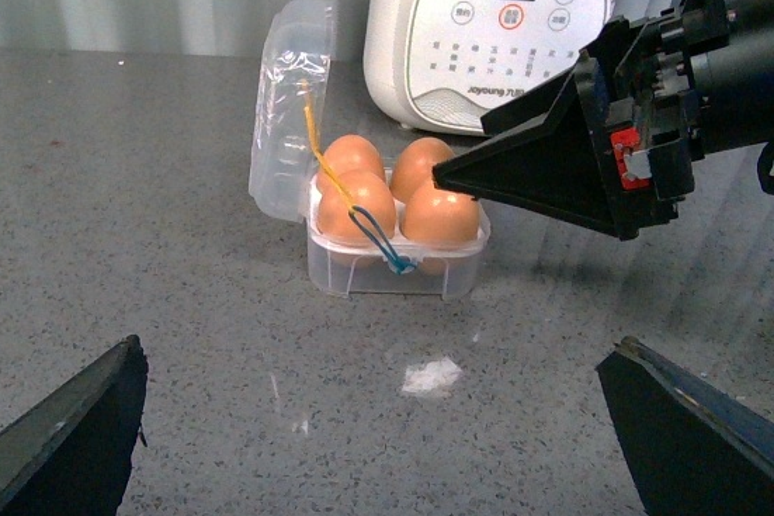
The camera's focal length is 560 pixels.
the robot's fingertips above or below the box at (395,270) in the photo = below
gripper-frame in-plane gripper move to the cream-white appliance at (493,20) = right: 12.2 centimeters and up: 0.1 centimeters
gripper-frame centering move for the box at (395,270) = right: 2.9 centimeters and down: 9.4 centimeters
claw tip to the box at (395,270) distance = 19.9 centimeters
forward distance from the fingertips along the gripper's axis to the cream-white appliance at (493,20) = 37.6 centimeters
